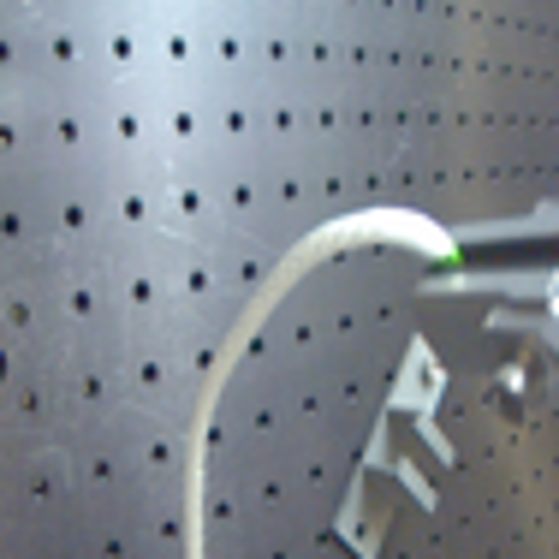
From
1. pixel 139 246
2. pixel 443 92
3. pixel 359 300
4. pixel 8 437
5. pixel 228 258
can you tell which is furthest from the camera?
pixel 443 92

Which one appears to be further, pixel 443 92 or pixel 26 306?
pixel 443 92

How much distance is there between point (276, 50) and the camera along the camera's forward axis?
297 millimetres

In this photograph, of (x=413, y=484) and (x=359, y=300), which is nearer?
(x=413, y=484)

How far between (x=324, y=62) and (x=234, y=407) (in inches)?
5.10

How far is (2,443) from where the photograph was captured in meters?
0.211

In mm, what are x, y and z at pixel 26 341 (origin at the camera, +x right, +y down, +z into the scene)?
(-93, 17, 217)

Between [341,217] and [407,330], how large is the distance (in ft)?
0.194

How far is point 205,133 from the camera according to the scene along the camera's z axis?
259 millimetres

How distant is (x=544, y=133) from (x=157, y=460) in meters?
0.297

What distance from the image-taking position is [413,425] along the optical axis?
0.936ft

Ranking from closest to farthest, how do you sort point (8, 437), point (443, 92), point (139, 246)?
point (8, 437), point (139, 246), point (443, 92)

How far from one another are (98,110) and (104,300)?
0.056m

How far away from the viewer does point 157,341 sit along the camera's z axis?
9.66 inches

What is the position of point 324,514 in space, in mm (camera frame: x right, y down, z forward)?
(21, 83, 286)

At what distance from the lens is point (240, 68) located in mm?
269

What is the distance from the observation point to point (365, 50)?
308 mm

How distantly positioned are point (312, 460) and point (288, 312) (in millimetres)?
53

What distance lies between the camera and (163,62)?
24.9 centimetres

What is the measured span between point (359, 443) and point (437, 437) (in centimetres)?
3.8

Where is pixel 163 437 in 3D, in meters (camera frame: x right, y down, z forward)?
(-0.047, 0.047, 0.245)

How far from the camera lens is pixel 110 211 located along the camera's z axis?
0.236 m

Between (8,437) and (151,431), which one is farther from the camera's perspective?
(151,431)
